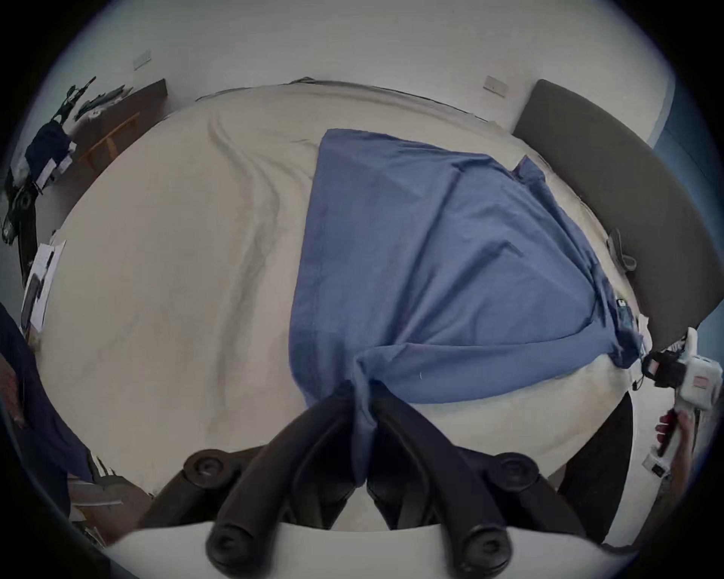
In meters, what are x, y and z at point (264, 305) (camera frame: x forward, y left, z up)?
(0.164, 0.080, -0.012)

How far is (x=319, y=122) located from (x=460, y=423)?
1.882 ft

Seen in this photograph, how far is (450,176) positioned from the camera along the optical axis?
30.9 centimetres

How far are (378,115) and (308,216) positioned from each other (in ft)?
1.565

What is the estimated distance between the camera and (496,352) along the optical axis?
16.0 cm

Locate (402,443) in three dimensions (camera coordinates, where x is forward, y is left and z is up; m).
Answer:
(0.061, -0.014, -0.052)

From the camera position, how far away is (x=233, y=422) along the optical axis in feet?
0.374

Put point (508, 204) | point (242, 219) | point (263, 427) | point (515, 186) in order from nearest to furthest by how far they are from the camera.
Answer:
point (263, 427) → point (242, 219) → point (508, 204) → point (515, 186)

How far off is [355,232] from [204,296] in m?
0.160

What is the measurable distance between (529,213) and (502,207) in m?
0.089

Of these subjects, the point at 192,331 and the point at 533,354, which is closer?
the point at 192,331

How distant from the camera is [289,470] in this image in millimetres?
45

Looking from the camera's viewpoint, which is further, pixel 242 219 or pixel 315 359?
pixel 242 219

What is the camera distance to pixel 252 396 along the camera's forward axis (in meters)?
0.127

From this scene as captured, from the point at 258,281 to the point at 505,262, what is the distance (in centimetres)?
27.4

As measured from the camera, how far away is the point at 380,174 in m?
0.283

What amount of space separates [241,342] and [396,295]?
13.1 centimetres

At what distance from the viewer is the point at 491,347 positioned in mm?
161

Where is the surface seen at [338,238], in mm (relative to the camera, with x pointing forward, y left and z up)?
(210, 24, 53)

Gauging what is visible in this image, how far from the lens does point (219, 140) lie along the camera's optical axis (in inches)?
12.26

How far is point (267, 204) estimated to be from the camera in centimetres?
22.3

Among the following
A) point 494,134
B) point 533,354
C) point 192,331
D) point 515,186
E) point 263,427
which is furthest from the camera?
point 494,134

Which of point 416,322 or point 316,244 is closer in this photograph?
point 416,322
